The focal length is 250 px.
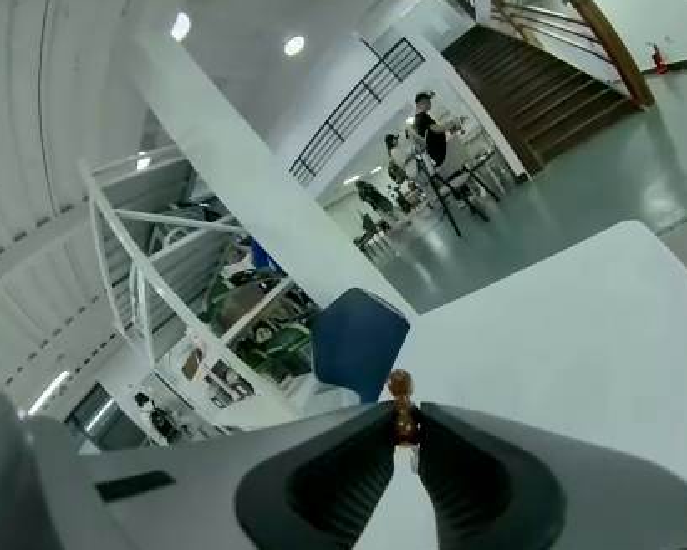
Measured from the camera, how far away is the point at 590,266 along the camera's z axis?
0.307 m

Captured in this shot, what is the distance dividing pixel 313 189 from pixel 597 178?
6601mm

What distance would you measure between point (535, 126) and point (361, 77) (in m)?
4.679

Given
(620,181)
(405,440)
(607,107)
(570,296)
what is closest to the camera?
(405,440)

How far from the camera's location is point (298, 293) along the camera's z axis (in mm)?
1543

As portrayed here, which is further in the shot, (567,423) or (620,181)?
(620,181)

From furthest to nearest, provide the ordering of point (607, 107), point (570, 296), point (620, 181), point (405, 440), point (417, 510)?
point (607, 107), point (620, 181), point (570, 296), point (417, 510), point (405, 440)

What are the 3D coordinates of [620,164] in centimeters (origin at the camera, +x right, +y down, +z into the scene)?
(174.9, -78.2, 93.7)

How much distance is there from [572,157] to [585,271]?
88.47 inches

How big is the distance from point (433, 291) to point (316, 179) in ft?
19.287

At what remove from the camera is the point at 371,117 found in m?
5.567

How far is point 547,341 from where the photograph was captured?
0.293 metres

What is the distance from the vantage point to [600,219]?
0.855 m

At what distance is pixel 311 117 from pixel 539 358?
7.234 metres

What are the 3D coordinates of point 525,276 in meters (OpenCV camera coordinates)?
(0.384, 0.001, 0.444)

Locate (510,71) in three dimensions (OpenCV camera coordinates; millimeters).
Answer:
(2201, -3065, 2544)

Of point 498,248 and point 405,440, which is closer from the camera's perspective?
point 405,440

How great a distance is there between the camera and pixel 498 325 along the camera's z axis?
413mm

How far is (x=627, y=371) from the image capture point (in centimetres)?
15.8

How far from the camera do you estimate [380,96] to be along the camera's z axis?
5.322 metres

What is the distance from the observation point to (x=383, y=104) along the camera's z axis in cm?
531.5

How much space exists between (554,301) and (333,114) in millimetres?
6867

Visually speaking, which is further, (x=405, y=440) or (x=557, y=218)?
(x=557, y=218)
